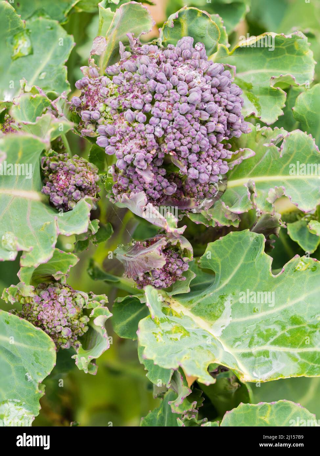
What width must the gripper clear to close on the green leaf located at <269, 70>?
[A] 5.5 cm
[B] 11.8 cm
[A]
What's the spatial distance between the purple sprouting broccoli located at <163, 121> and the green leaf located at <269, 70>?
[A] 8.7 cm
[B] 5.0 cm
[A]
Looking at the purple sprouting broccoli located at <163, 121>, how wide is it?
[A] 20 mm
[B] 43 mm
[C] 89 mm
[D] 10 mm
[C]
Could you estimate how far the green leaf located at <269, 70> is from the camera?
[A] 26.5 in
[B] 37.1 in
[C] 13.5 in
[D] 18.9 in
[C]
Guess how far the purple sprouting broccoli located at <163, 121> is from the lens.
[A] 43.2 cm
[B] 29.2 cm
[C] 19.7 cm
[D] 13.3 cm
[B]
